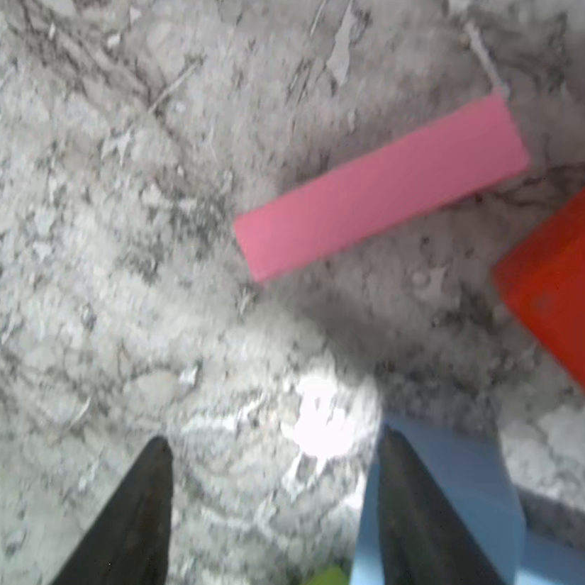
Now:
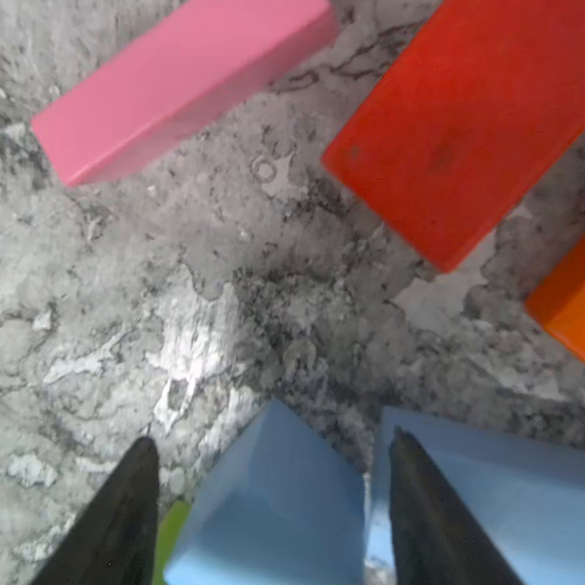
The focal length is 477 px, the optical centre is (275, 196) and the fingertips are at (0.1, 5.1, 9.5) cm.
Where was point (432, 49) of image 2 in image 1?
out of view
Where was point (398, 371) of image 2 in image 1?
[535, 492]
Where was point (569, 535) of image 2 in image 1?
out of view
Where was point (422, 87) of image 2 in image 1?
out of view
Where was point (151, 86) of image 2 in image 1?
[343, 211]
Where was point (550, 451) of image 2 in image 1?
out of view
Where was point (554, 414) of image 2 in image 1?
out of view
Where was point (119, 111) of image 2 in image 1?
[316, 226]
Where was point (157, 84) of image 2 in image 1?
[350, 209]
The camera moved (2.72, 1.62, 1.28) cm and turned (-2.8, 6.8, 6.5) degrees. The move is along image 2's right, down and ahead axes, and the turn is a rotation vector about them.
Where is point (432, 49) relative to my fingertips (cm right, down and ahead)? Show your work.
In image 1: out of view, so can't triangulate
Depth ≈ 8.0 cm
Right of the camera ≈ 2.6 cm
Down from the camera ≈ -2.3 cm
From the fingertips = (right, down, depth) - fingertips = (2.6, -2.3, 8.0) - (0.1, 5.1, 9.5) = (2.5, -7.4, -1.5) cm
Would closing now pinch that exact spot? no
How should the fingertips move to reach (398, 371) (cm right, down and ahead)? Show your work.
In image 1: (535, 492)
Lens distortion: small
Without the rotation = (535, 492) rotated by (2.8, -6.8, -6.5) degrees = (487, 420)
Disparity in x = 487 - 398 = 89 px
Pixels from centre = 487 - 275 = 212 px
Depth = (focal length * move right - pixels from centre * move ahead) / disparity = (477 * 2.72 - 212 * 1.28) / 89 = (1297.44 - 271.36) / 89 = 1026.08 / 89 = 11.5 cm
Right of the camera ≈ 3.0 cm
Down from the camera ≈ 4.0 cm
From the fingertips = (right, down, depth) - fingertips = (3.0, 4.0, 11.5) - (0.1, 5.1, 9.5) = (2.9, -1.1, 2.0) cm
Would closing now pinch that exact spot? no
